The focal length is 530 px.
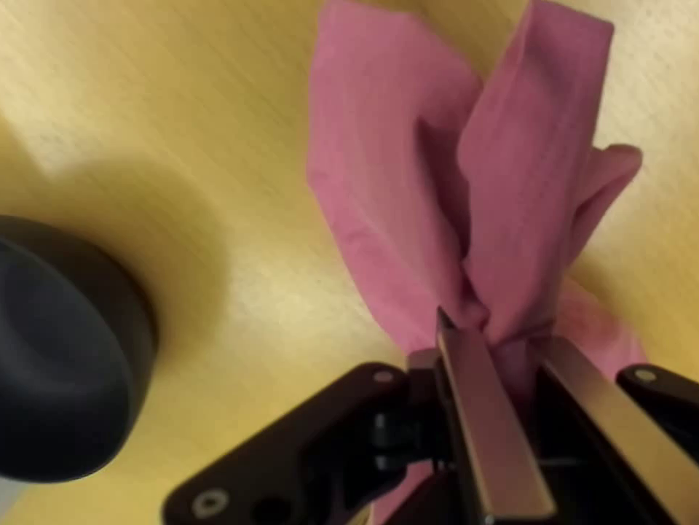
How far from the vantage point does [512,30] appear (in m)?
0.247

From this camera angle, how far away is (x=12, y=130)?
32.7cm

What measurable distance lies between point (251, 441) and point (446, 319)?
0.071 metres

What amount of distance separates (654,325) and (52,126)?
364 mm

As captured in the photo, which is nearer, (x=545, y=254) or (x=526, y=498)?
(x=526, y=498)

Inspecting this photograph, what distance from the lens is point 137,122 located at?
0.308 m

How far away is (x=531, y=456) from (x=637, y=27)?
0.230 metres

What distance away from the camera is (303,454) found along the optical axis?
92 millimetres

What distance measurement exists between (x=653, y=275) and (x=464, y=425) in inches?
9.43

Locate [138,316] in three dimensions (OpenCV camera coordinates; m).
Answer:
(-0.124, 0.032, 0.325)

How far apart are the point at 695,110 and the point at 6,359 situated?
43.7 cm

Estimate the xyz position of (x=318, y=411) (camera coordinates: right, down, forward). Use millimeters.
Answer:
(-6, 29, 105)

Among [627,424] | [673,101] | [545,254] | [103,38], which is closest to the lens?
[627,424]

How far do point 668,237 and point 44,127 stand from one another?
13.94 inches

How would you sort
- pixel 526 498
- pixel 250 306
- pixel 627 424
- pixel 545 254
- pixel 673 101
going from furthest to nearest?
1. pixel 250 306
2. pixel 673 101
3. pixel 545 254
4. pixel 627 424
5. pixel 526 498

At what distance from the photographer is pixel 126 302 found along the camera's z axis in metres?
0.318

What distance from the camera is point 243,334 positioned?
0.354 meters

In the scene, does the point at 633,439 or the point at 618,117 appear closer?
the point at 633,439

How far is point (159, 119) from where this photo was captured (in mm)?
305

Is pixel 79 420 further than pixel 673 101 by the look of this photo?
Yes

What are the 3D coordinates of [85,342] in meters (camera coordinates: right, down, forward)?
(-0.176, 0.053, 0.369)

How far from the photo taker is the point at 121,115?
30.9cm

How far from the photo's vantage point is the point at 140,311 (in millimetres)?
330
